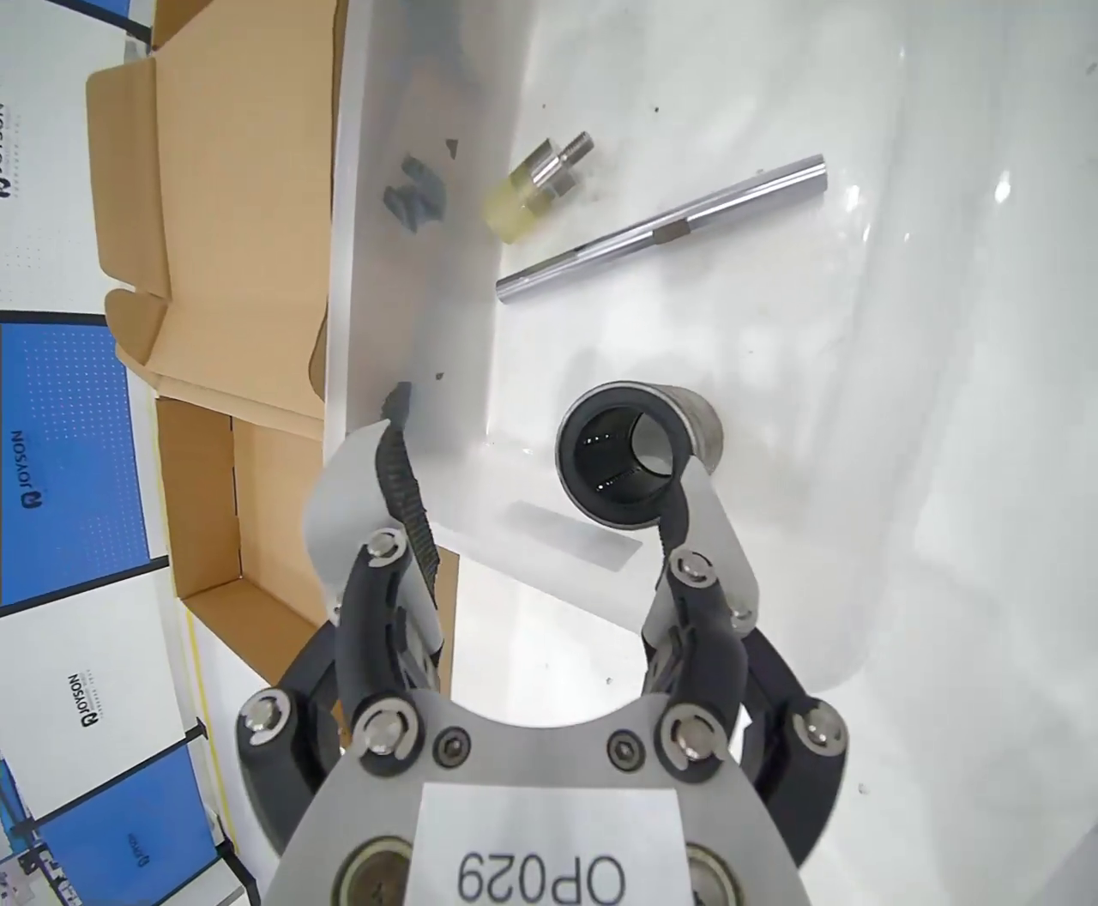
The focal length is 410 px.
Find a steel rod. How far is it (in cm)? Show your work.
Pixel: (660, 232)
Edges: (496, 286), (826, 170)
Size in pixels = sqrt((826 - 496)**2 + (286 - 170)**2) = 350 px
Real size ~ 15.1 cm
Distance from the camera = focal length * real size / size in pixels = 410 * 15.1 / 350 = 17.7 cm
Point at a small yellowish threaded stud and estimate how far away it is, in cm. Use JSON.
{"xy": [532, 193], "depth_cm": 19.7}
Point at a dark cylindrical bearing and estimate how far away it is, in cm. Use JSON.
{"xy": [635, 456], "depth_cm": 19.8}
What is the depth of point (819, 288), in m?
0.160
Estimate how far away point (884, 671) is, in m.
0.166
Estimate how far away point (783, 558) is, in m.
0.180
